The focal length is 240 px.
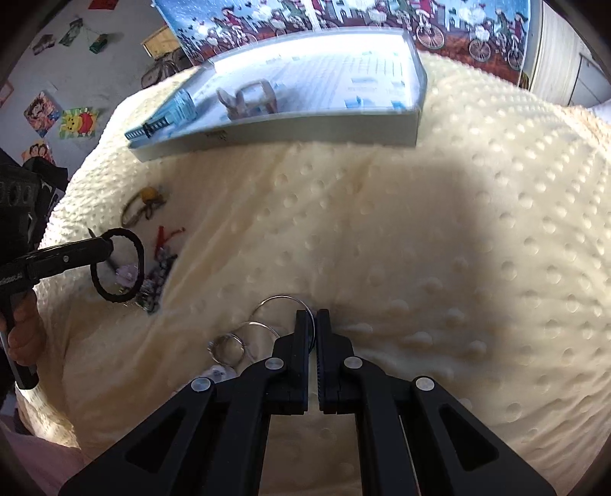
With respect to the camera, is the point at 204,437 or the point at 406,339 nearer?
the point at 204,437

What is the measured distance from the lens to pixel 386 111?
0.123m

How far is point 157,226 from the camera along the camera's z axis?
0.185 m

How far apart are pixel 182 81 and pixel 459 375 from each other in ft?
2.019

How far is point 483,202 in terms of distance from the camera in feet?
0.364

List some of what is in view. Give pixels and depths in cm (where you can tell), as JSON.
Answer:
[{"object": "wire hoop", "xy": [280, 301]}, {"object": "cream dimpled blanket", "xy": [420, 237], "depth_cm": 12.4}, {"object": "black ring", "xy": [118, 265]}]

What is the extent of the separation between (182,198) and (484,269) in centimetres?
23.5

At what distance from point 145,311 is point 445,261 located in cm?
20.6

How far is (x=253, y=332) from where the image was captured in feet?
0.415

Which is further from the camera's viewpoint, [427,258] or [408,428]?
[427,258]

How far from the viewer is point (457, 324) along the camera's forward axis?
97mm

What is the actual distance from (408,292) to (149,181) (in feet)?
0.916

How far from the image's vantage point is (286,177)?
0.551ft

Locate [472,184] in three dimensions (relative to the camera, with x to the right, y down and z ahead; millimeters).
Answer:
(106, -47, 118)

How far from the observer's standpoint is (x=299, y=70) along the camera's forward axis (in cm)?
23.0

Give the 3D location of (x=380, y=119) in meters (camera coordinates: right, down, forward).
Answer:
(0.048, -0.091, 0.131)

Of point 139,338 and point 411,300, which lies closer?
point 411,300

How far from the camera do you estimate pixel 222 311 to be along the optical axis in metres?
0.136
